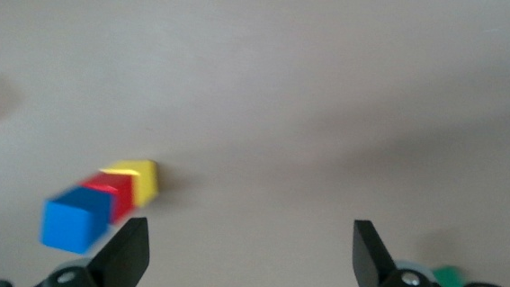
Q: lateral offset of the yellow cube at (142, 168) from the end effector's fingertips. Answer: left 16.7 cm
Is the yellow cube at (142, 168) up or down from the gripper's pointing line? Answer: down
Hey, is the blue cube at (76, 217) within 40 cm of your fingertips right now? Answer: yes
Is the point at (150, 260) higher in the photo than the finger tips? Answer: no
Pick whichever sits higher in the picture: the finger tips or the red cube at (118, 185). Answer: the red cube at (118, 185)
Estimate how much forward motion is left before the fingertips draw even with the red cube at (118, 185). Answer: approx. 23.8 cm
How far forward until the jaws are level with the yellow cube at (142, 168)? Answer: approx. 29.8 cm
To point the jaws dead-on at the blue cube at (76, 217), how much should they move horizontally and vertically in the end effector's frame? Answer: left 19.4 cm; down 8.0 cm
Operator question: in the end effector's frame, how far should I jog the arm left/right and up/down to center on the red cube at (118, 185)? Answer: left 17.4 cm; down 6.6 cm
